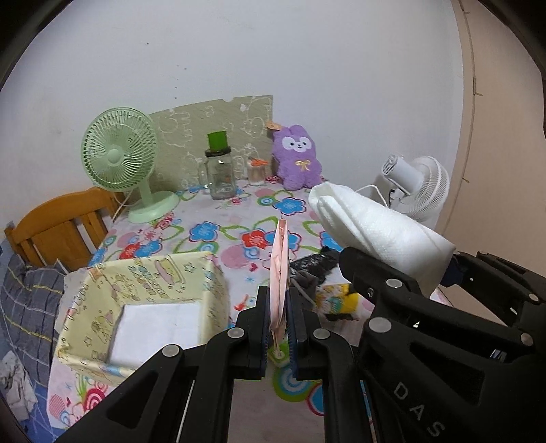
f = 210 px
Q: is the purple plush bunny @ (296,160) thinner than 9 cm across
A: nope
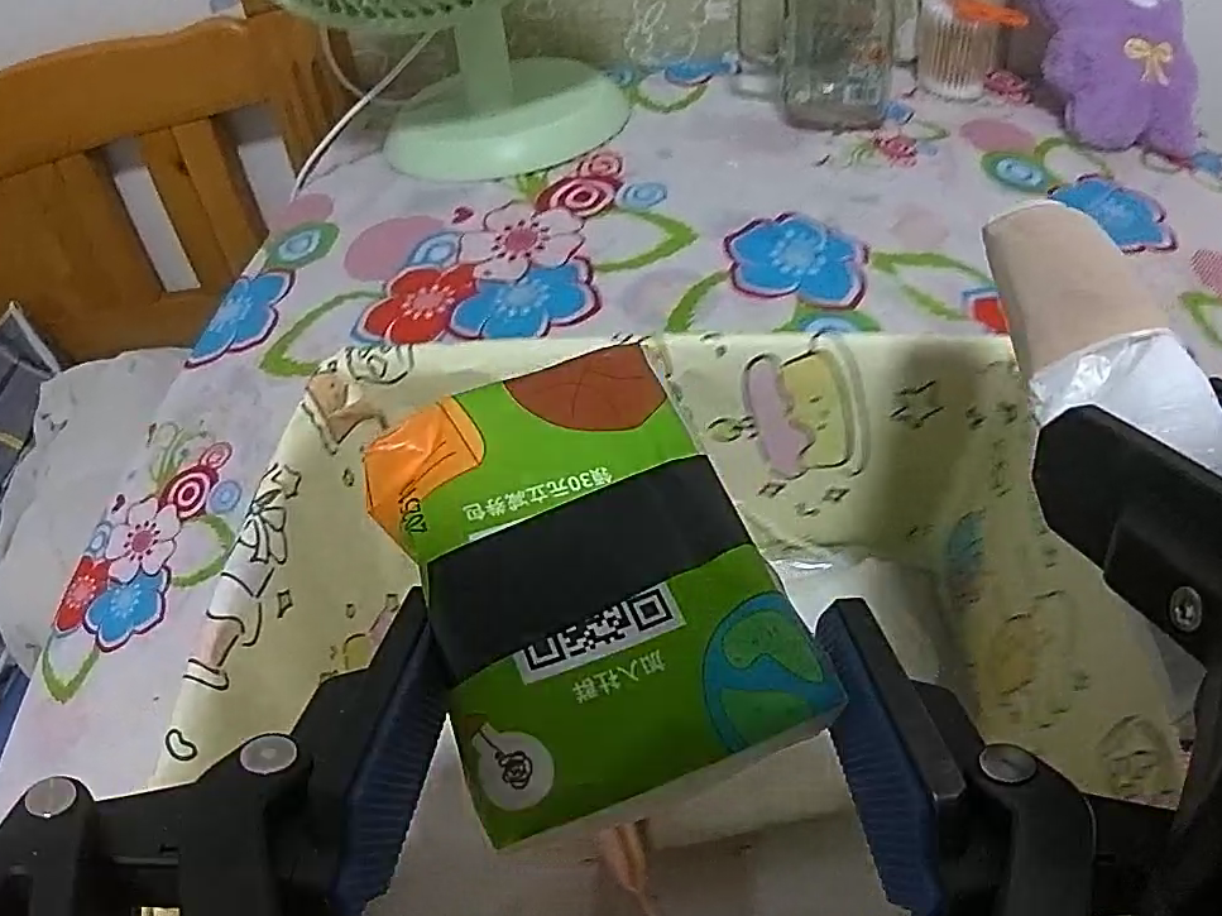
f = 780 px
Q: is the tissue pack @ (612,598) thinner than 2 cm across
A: nope
